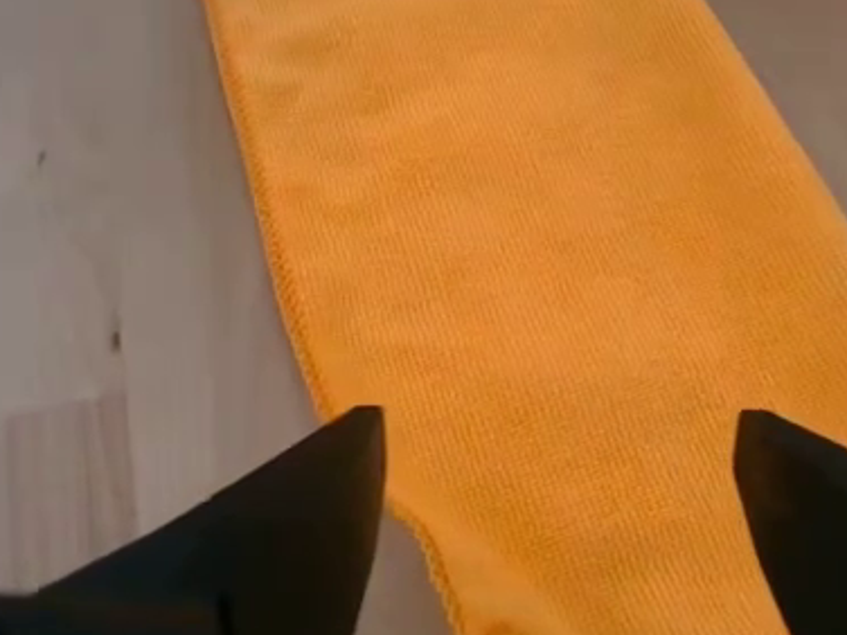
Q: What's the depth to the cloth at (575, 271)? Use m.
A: About 0.217 m
